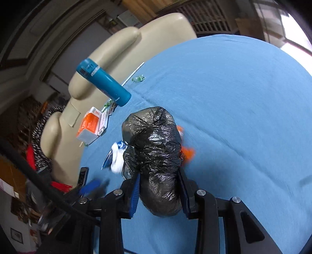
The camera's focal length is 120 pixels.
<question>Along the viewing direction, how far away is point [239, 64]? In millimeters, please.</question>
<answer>199 mm</answer>
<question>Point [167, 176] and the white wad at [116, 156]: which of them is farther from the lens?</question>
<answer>the white wad at [116, 156]</answer>
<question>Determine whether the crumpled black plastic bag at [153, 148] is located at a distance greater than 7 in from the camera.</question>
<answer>no</answer>
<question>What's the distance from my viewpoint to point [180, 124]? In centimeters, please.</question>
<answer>22.8 cm</answer>
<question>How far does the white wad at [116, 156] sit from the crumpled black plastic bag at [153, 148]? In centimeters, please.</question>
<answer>15.1 cm</answer>
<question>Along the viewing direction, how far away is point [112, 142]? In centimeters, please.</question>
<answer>34.7 cm</answer>
